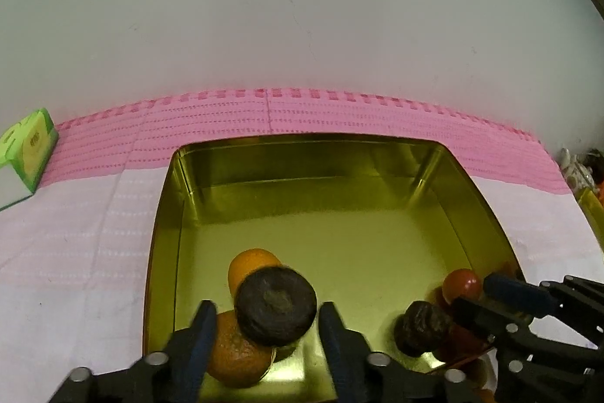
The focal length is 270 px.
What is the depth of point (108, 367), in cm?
13.9
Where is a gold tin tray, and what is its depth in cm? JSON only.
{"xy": [374, 218], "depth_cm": 20.7}
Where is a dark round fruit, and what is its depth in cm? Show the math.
Position in the image: (275, 303)
Endpoints: (234, 306), (316, 306)
Apparent size = 316 - 234 = 82 px
Physical size: about 3.5 cm
Distance from the camera = focal length * physical size / apparent size = 270 * 3.5 / 82 = 11.5 cm
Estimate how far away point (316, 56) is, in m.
0.292
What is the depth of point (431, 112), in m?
0.313
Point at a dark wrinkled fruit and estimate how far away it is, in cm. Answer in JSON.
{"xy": [422, 328], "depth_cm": 13.0}
